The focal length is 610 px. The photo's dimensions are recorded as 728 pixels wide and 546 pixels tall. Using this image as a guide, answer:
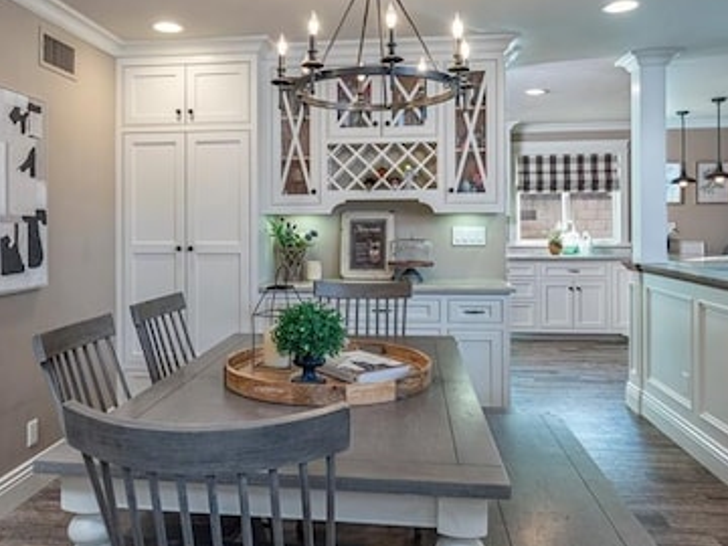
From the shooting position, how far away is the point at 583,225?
7281mm

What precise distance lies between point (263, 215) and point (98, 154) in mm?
1067

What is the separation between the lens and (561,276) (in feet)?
22.0

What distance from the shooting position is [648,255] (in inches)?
169

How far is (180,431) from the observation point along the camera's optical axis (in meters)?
1.02

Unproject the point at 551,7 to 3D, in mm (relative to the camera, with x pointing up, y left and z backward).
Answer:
(1401, -978, -3150)

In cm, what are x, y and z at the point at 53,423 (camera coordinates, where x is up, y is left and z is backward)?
(-79, 165, -323)

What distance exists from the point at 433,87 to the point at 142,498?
10.2ft

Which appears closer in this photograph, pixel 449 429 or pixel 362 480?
pixel 362 480

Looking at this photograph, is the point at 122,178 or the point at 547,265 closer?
the point at 122,178

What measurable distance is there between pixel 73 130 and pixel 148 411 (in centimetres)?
219

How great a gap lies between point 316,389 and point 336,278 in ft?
8.19

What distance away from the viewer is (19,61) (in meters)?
2.80

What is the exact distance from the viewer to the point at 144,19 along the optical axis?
3.22 metres

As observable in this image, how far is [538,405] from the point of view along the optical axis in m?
4.46

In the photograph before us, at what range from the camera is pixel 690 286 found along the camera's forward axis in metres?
3.61

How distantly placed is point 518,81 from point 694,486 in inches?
128

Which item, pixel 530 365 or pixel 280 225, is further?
pixel 530 365

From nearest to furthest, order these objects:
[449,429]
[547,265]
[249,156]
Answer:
[449,429] < [249,156] < [547,265]

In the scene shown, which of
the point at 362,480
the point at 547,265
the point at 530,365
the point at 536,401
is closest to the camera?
the point at 362,480

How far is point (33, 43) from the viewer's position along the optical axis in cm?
289

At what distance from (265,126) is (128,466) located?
3.08m

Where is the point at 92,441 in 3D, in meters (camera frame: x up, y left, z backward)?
(-0.30, 0.48, -1.08)
